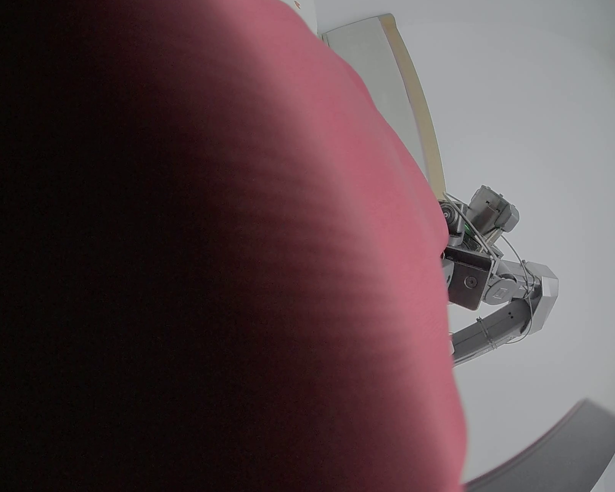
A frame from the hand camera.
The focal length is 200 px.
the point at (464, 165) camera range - 717mm.
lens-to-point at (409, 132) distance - 685mm.
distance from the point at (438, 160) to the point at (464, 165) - 156mm.
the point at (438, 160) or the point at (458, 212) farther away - The point at (438, 160).
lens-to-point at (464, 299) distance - 145mm.
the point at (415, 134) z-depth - 676mm.
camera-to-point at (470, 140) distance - 687mm.
